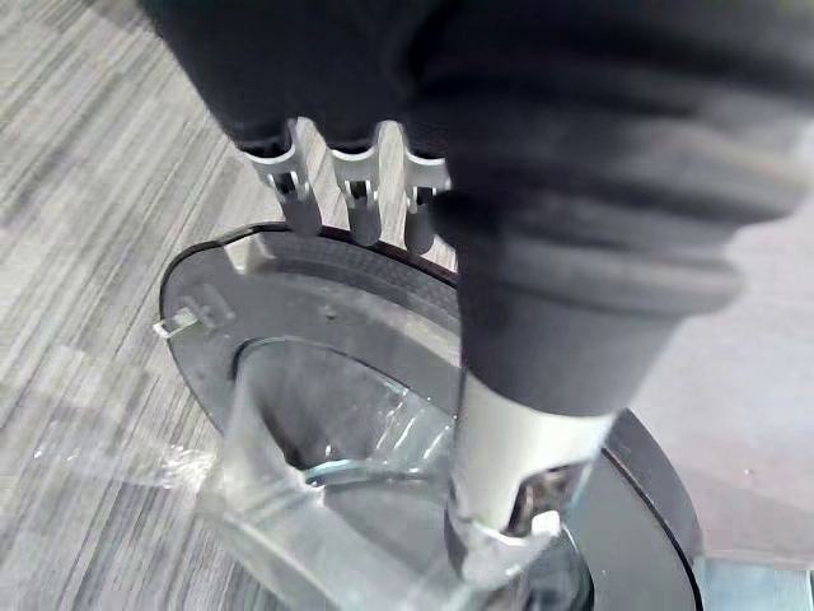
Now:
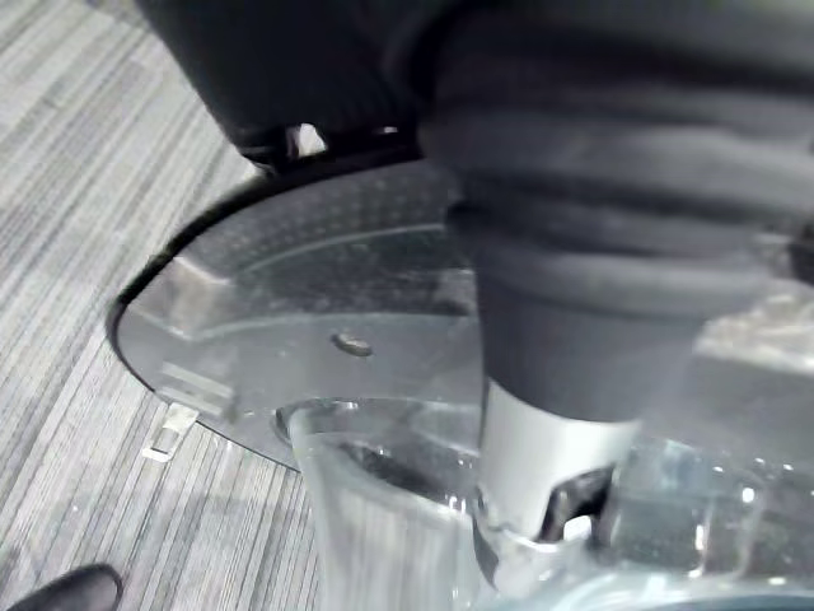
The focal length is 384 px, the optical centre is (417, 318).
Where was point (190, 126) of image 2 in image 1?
[40, 107]
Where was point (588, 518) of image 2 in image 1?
on the gripper
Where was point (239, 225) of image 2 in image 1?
on the gripper
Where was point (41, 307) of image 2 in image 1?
out of view
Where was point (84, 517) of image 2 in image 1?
out of view
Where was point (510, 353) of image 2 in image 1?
on the gripper
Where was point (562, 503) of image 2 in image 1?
on the gripper
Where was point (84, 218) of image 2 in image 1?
out of view
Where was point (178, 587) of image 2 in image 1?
out of view
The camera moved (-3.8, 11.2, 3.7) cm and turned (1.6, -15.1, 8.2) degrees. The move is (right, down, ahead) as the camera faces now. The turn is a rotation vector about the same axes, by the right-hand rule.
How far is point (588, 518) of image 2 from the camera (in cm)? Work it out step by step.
Same point in image 1: it moves with the camera, so can't triangulate
Estimated depth ≈ 8.8 cm
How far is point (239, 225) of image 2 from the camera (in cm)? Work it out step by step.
Same point in image 1: it moves with the camera, so can't triangulate
Estimated depth ≈ 9.1 cm
